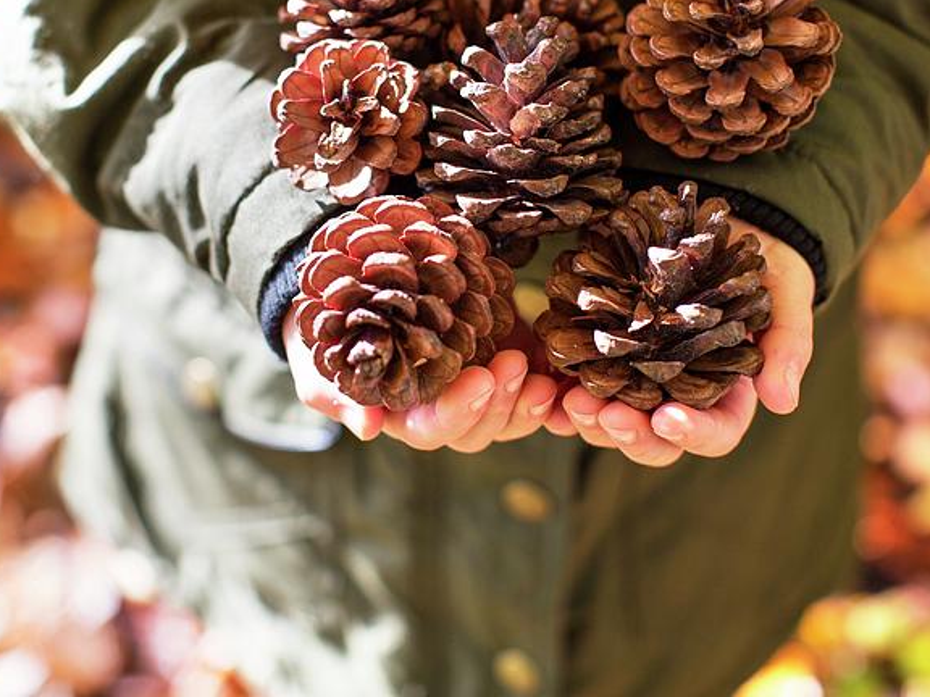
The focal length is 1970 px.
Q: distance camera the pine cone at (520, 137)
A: That's 54 centimetres.
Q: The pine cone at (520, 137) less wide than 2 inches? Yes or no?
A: No
